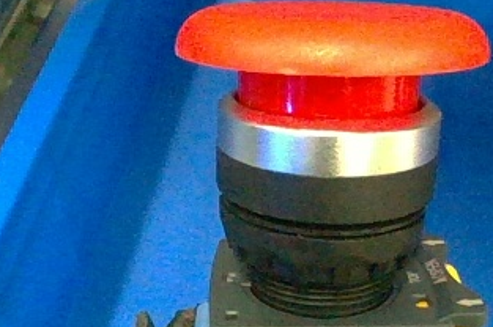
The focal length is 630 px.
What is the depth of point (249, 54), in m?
0.069
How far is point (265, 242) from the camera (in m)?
0.080
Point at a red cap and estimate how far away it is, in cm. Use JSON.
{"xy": [312, 60], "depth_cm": 6.8}
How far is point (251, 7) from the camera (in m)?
0.075
